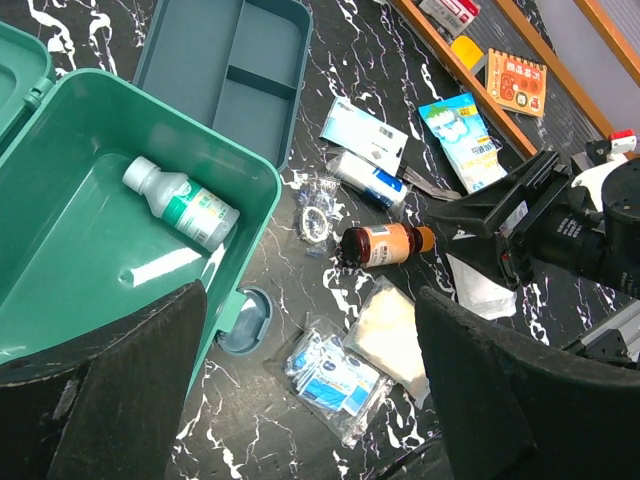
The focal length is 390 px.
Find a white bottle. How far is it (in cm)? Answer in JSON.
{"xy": [179, 203], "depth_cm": 33.0}
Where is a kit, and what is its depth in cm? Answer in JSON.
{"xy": [70, 229], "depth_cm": 33.5}
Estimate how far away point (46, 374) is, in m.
0.065
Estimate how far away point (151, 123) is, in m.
0.285
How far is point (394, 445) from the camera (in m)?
0.412
